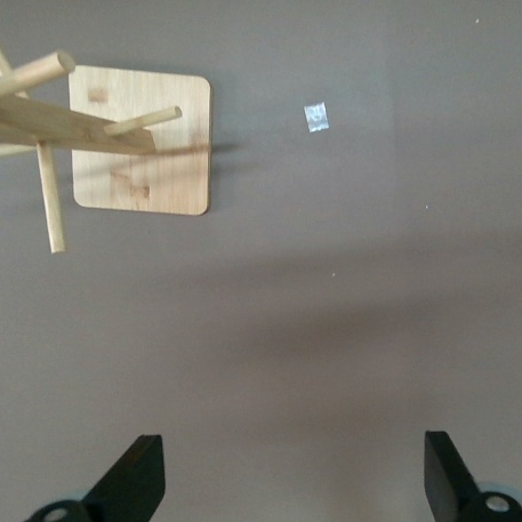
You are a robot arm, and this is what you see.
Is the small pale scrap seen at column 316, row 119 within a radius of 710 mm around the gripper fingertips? yes
